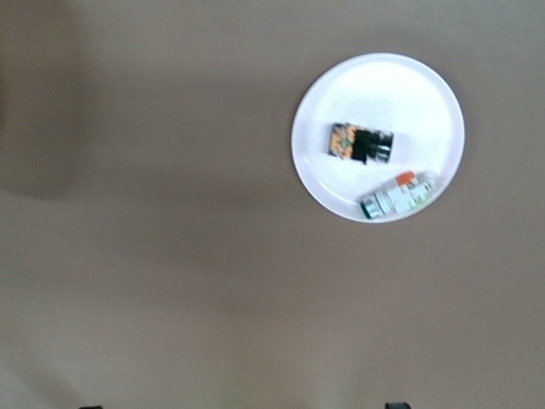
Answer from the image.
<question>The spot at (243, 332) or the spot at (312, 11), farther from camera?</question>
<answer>the spot at (243, 332)</answer>
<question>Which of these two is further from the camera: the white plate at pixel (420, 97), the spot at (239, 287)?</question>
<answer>the spot at (239, 287)</answer>
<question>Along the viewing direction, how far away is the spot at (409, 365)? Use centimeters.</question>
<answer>around 63.0 centimetres</answer>
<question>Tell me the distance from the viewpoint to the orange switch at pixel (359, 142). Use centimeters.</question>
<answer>around 51.2 centimetres</answer>
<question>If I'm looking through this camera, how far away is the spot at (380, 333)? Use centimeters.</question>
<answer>around 62.0 centimetres</answer>
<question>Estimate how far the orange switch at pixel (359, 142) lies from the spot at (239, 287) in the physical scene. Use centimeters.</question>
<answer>around 24.9 centimetres</answer>
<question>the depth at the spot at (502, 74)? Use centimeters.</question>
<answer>around 50.0 centimetres</answer>
